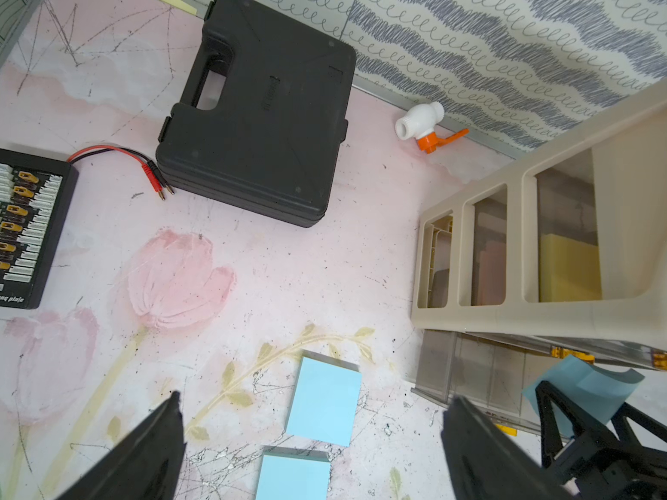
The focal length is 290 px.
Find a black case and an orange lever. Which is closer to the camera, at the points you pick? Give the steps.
Black case: at (249, 153), depth ≈ 31.0 cm
Orange lever: at (430, 142), depth ≈ 44.0 cm
Depths: 31.0 < 44.0
Closer: black case
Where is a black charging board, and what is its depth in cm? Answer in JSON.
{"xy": [3, 256], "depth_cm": 27.5}
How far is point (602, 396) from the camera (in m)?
0.27
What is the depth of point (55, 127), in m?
0.32
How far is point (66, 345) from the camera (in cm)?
28.8
